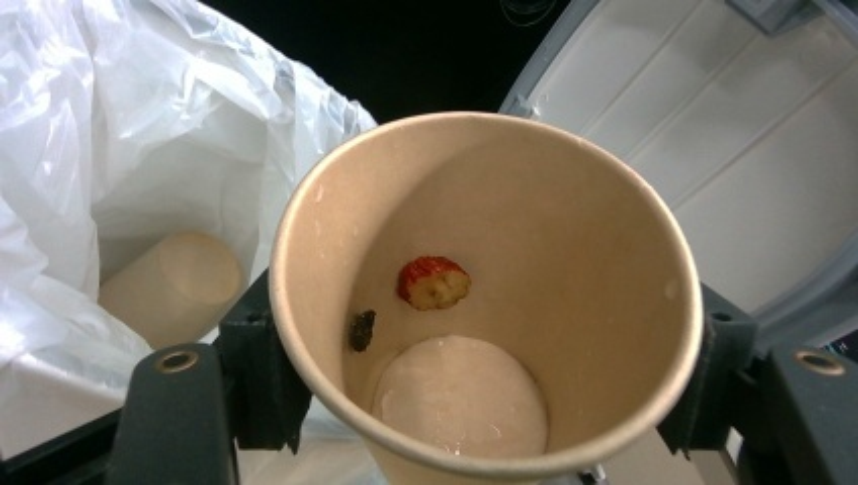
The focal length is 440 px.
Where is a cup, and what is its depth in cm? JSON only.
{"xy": [480, 188], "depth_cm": 11.1}
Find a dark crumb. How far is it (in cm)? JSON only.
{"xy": [361, 324], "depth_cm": 11.9}
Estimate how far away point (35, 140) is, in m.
0.143
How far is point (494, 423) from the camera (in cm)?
12.4
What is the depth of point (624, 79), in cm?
19.5
